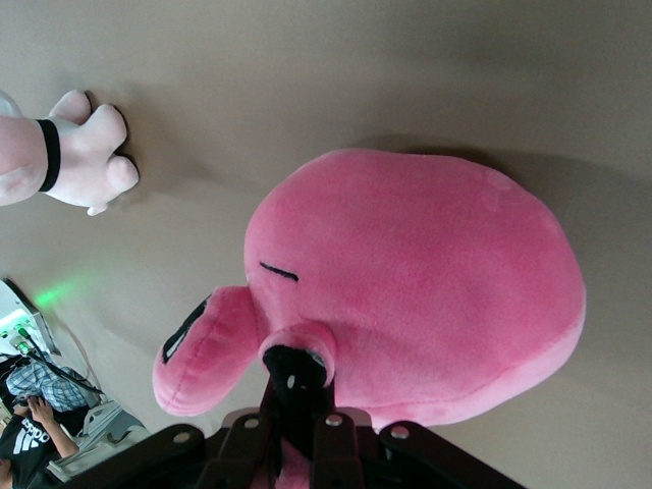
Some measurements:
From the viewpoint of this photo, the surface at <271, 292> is 16.3 cm away.
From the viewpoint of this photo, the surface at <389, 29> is 23.7 cm away.
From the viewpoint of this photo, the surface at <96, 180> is 41.9 cm away.
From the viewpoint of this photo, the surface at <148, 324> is 64.2 cm away.
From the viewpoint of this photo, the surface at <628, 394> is 26.4 cm away.
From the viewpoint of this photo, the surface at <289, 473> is 11.8 cm away.
